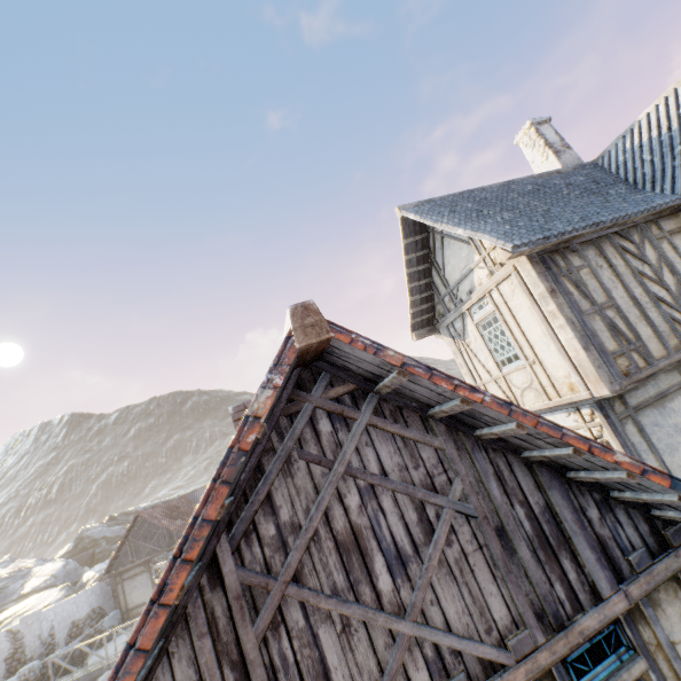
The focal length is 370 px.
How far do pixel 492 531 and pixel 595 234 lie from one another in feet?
24.5

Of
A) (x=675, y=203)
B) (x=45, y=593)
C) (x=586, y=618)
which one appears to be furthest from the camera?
(x=45, y=593)

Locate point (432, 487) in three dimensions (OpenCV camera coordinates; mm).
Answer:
(769, 1228, 3103)

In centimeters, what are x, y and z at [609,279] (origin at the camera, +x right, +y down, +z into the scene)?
(551, -126, 757)

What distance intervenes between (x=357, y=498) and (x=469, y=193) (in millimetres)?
9829

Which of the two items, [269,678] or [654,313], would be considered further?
[654,313]

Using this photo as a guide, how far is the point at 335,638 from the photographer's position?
2634 millimetres

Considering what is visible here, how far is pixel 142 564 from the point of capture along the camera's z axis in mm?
23636

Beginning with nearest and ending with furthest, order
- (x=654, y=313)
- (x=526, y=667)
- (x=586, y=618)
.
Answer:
1. (x=526, y=667)
2. (x=586, y=618)
3. (x=654, y=313)

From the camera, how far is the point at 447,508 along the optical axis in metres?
3.05

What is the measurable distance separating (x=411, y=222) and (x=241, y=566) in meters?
9.19

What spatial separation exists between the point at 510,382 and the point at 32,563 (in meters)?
43.7

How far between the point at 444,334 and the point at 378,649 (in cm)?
911

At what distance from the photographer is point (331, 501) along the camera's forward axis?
292cm

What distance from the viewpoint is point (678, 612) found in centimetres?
340

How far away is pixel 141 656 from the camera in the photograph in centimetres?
190

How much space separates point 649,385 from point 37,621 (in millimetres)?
27778

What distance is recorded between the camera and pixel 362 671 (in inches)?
102

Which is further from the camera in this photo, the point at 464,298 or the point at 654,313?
the point at 464,298

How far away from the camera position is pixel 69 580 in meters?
30.5

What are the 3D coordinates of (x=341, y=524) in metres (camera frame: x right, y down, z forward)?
(0.00, 1.43, 2.88)

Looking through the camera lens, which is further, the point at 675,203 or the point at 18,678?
the point at 18,678

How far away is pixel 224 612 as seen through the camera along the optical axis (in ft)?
8.40
